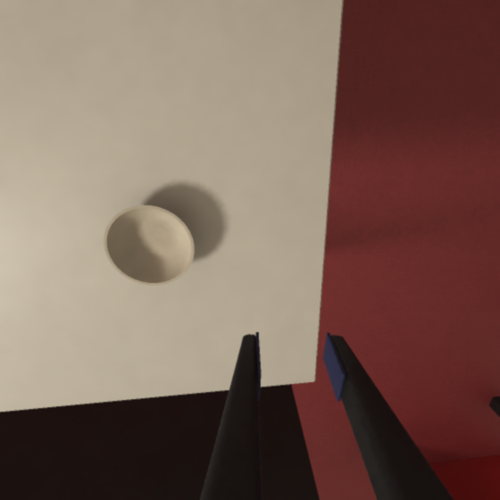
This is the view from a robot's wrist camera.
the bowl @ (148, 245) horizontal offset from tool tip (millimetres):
left by 125
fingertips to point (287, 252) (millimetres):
263
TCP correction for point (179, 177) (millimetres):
left by 85, up by 12
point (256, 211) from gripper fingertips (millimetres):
246
